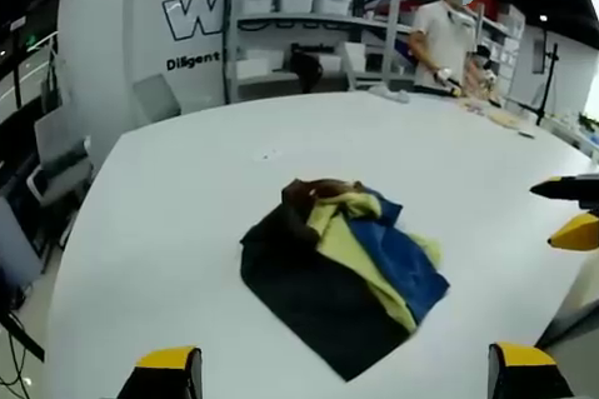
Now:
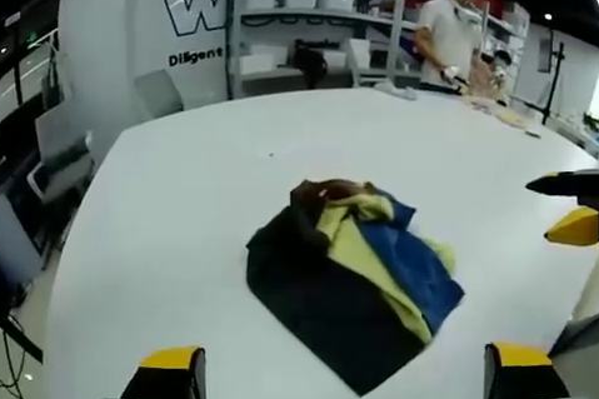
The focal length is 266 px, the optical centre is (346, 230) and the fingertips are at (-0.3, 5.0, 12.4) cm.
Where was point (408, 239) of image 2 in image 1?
[394, 235]
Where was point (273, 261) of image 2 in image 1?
[266, 256]
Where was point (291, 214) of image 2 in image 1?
[283, 212]
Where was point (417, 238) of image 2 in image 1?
[403, 234]
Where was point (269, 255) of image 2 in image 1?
[262, 251]
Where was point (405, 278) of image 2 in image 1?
[390, 270]
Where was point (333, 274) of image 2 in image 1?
[322, 268]
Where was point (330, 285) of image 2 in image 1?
[320, 278]
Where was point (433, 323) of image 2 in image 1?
[417, 312]
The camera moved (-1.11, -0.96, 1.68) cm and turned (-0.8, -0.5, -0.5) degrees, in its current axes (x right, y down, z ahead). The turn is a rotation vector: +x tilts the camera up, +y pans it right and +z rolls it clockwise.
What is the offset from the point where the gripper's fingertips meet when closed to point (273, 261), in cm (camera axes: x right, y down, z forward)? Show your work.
Match in image 1: (266, 256)
Lens distortion: small
Without the rotation = (266, 256) rotated by (0.8, 0.5, 0.5) degrees = (268, 252)
Parallax in y = 252 - 261 = -9 px, too small to triangulate
Depth by eye ~ 31.5 cm
Right of the camera ~ -8.9 cm
Down from the camera ~ 3.7 cm
From the fingertips = (right, down, depth) - fingertips = (-8.9, 3.7, 31.5) - (-0.3, 5.0, 12.4) = (-8.6, -1.3, 19.1) cm
Would closing now pinch that exact spot? no
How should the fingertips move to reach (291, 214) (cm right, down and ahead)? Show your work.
Match in image 1: (283, 212)
Lens distortion: small
Without the rotation = (283, 212) rotated by (0.8, 0.5, 0.5) degrees = (286, 208)
Parallax in y = 208 - 214 = -6 px, too small to triangulate
Depth by eye ~ 30.2 cm
Right of the camera = (x - centre x) * depth / focal length = (291 - 346) * 30.2 / 266 = -6.2 cm
Down from the camera = (y - centre y) * depth / focal length = (214 - 230) * 30.2 / 266 = -1.8 cm
From the fingertips = (right, down, depth) - fingertips = (-6.2, -1.8, 30.2) - (-0.3, 5.0, 12.4) = (-5.9, -6.8, 17.8) cm
Would closing now pinch that exact spot? no
